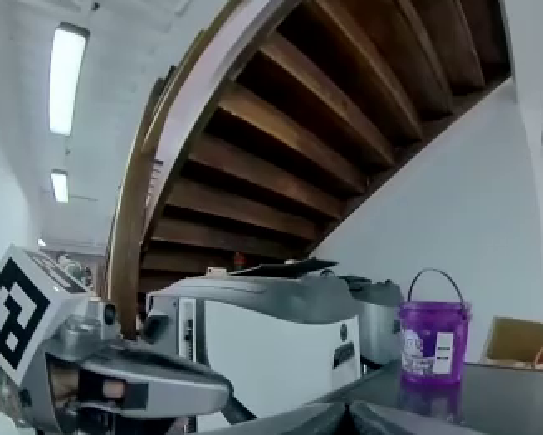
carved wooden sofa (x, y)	no carved wooden sofa in this image
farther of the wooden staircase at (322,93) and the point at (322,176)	the point at (322,176)
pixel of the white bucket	not in the image
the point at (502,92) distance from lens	4.1 ft
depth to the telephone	not in this picture
